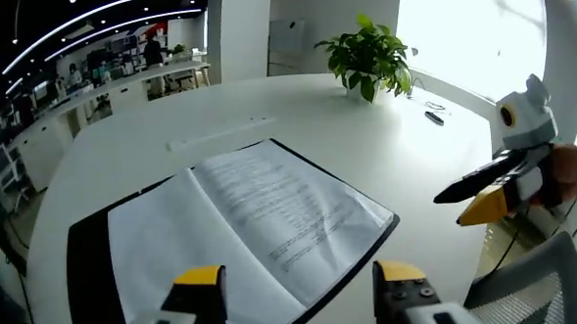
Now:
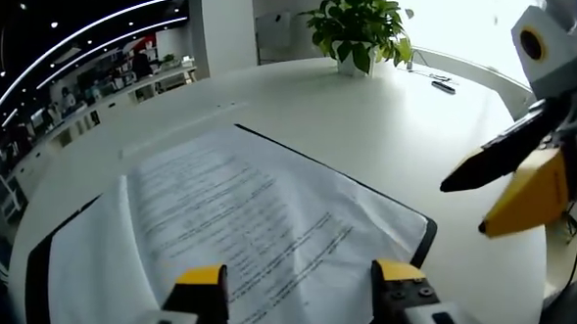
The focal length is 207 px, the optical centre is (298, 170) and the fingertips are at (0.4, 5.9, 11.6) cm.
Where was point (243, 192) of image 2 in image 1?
[291, 189]
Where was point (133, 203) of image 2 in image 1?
[209, 189]
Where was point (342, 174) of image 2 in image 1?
[351, 186]
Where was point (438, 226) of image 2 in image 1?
[400, 219]
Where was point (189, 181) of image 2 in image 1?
[252, 178]
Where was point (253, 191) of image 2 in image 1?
[298, 189]
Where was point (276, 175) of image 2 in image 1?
[311, 182]
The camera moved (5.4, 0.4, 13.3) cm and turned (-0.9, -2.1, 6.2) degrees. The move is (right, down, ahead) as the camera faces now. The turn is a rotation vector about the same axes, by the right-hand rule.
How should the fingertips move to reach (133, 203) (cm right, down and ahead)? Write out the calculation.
Same point in image 1: (209, 189)
Lens distortion: too large to triangulate
Estimated depth: about 16.7 cm
Right of the camera: about -17.6 cm
Down from the camera: about 3.4 cm
From the fingertips = (right, down, depth) - fingertips = (-17.6, 3.4, 16.7) - (0.4, 5.9, 11.6) = (-18.0, -2.5, 5.1) cm
Between the fingers? no
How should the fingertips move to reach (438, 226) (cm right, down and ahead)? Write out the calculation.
Same point in image 1: (400, 219)
Lens distortion: too large to triangulate
Estimated depth: about 14.4 cm
Right of the camera: about 12.1 cm
Down from the camera: about 4.8 cm
From the fingertips = (right, down, depth) - fingertips = (12.1, 4.8, 14.4) - (0.4, 5.9, 11.6) = (11.7, -1.1, 2.8) cm
Between the fingers? no
